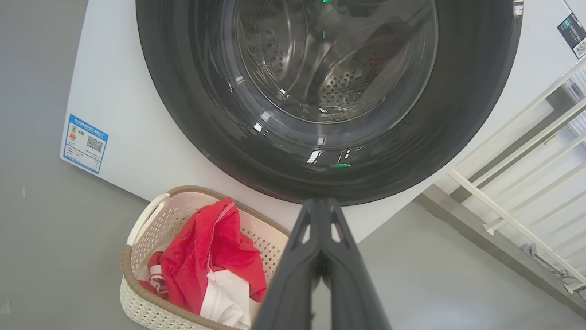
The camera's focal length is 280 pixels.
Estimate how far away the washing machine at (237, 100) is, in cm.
45.0
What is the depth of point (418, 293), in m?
1.055
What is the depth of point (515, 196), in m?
1.651
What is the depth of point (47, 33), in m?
0.624
